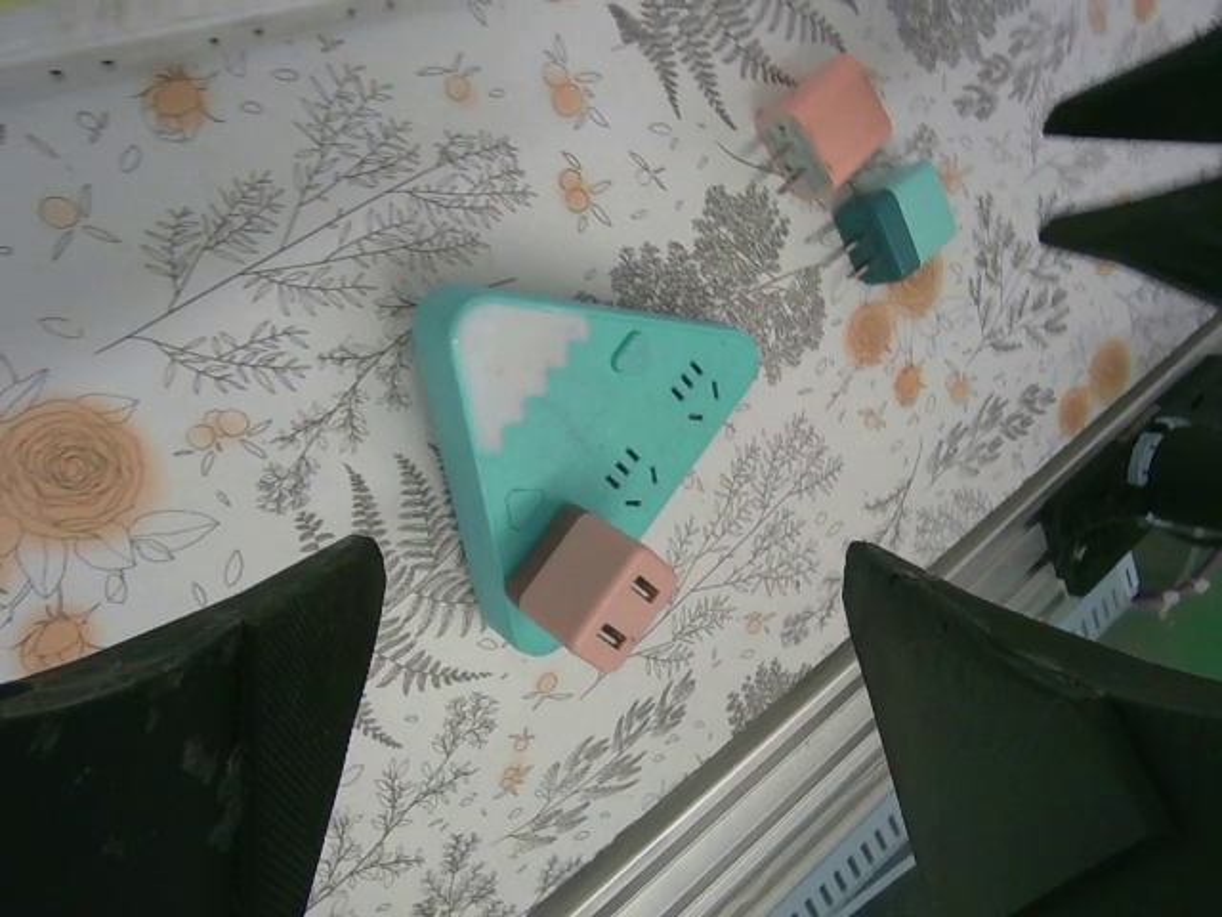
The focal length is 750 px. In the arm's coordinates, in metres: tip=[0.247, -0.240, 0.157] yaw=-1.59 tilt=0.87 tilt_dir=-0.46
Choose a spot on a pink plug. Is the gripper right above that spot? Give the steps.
Pink plug: at (821, 134)
Going straight down, the gripper lands at: (459, 485)
Error right in the picture ~ 0.154 m
Error up in the picture ~ 0.136 m
Picture right, in the arm's axes = (cos(yaw), sin(yaw)) = (cos(-1.59), sin(-1.59)) = (-0.019, -1.000)
Picture up, in the arm's axes = (-sin(yaw), cos(yaw)) = (1.000, -0.019)
Move = error right * picture right + error up * picture up = 0.154 * (-0.019, -1.000) + 0.136 * (1.000, -0.019) = (0.133, -0.157) m
Goal = tip + move = (0.247, -0.240) + (0.133, -0.157) = (0.380, -0.397) m
Length of the move = sqrt(0.133**2 + (-0.157)**2) = 0.206 m
Lined up (within 0.02 m)? 0.206 >= 0.02, so no
